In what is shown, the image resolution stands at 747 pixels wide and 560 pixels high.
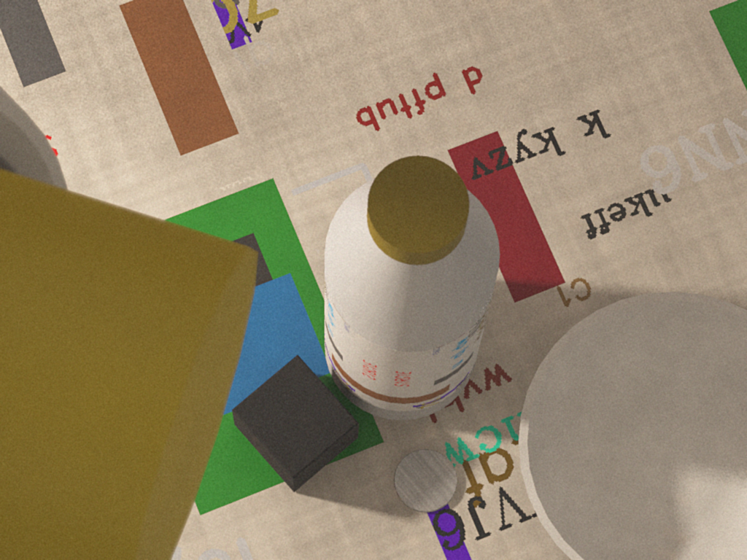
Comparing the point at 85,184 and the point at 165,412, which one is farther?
the point at 85,184

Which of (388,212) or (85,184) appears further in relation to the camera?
(85,184)

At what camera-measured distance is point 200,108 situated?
902mm

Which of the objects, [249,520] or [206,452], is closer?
[206,452]

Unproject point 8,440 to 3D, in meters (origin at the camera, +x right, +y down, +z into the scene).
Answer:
(-0.060, 0.026, 0.398)

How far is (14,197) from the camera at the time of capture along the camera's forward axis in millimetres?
417

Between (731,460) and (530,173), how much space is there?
12.8 centimetres

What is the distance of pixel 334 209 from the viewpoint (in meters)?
0.892

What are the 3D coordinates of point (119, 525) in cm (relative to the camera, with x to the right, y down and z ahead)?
(-4.2, 4.0, 39.9)

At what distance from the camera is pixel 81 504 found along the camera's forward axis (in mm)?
398

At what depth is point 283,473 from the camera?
851mm

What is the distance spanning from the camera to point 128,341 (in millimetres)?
399

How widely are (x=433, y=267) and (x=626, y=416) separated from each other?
16.4cm

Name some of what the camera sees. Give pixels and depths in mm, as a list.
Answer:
- bottle (408,289): 739 mm

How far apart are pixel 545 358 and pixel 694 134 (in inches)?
4.55

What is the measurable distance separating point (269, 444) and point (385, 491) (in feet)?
0.162

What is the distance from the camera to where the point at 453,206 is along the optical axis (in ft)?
2.347

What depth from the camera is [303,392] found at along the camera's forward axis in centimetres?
84.8
